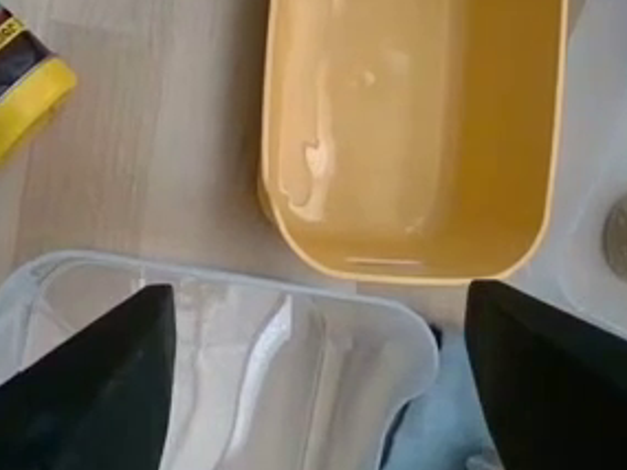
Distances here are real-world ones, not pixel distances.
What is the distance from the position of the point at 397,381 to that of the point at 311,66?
13.5 centimetres

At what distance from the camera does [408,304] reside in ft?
1.045

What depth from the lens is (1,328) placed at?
265 mm

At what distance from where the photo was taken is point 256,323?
0.297 m

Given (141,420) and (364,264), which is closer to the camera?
(141,420)

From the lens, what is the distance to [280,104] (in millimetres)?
291

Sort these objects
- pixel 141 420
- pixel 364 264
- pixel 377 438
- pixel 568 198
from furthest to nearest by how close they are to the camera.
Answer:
1. pixel 568 198
2. pixel 377 438
3. pixel 364 264
4. pixel 141 420

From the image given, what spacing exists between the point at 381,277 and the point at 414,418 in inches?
3.30

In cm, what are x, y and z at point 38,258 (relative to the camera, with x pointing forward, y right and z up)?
(26.7, -10.7, -0.9)

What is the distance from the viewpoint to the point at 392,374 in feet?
0.993

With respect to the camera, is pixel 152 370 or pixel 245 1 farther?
pixel 245 1

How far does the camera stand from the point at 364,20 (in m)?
0.300

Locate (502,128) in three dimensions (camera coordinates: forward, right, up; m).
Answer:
(0.290, 0.075, 0.043)

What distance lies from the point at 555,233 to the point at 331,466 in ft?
0.484

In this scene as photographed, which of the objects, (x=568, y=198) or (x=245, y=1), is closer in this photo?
(x=245, y=1)

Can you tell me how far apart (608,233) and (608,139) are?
4.5cm

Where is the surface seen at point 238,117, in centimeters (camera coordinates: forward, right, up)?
(28.9, -3.1, 4.8)

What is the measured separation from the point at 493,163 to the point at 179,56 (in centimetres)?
13.4

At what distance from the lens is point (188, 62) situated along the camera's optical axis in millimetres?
280

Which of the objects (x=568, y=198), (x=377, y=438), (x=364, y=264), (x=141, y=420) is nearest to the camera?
(x=141, y=420)

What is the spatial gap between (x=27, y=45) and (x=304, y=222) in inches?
5.12

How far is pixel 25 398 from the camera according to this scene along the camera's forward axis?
0.068 metres

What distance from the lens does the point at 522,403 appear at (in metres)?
0.091
